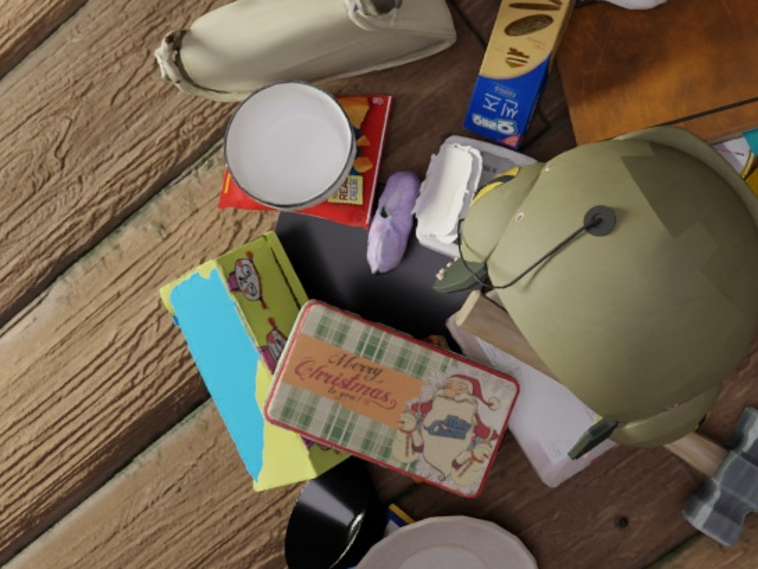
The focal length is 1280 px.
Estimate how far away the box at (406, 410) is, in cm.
110.8
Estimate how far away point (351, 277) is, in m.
1.206
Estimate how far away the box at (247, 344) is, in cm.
118.8
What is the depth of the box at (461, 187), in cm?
112.2
